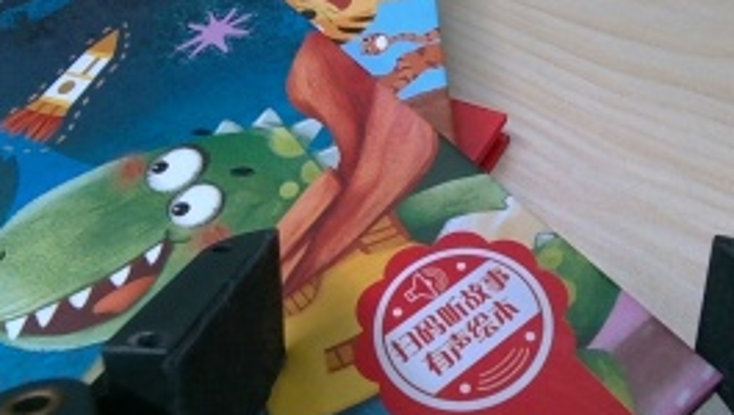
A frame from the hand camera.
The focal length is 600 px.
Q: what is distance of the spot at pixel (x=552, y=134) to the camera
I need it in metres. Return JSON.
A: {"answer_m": 0.169}
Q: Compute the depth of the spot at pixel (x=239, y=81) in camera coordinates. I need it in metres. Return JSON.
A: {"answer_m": 0.149}
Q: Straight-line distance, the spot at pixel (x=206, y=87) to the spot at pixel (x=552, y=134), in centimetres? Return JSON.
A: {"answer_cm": 9.4}
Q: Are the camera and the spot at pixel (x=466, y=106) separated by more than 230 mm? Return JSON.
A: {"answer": false}
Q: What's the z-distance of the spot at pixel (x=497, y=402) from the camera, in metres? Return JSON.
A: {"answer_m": 0.080}
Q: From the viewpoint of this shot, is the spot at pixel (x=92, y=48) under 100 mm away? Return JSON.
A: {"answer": false}
